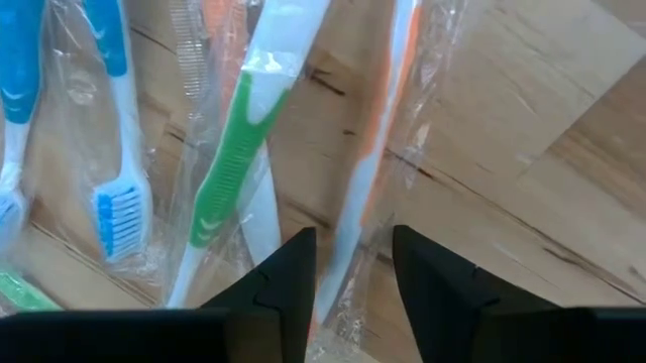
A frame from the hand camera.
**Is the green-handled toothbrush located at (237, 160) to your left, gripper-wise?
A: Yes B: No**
A

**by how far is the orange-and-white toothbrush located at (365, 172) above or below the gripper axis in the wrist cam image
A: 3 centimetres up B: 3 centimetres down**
A

